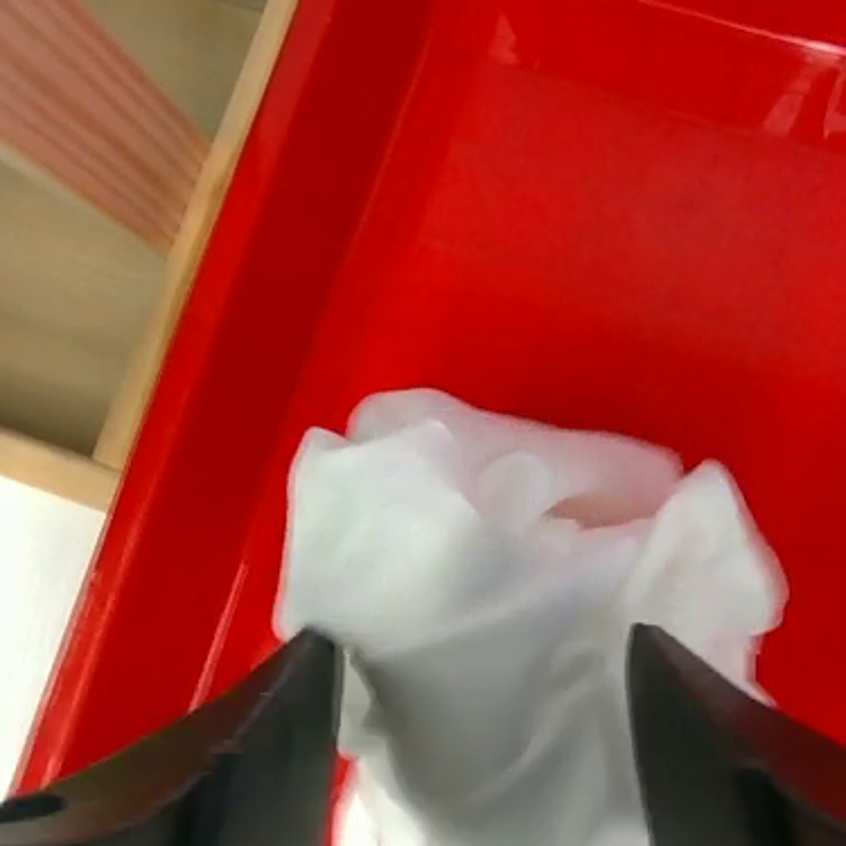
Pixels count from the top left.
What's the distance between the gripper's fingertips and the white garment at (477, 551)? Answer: Around 16 mm to the white garment.
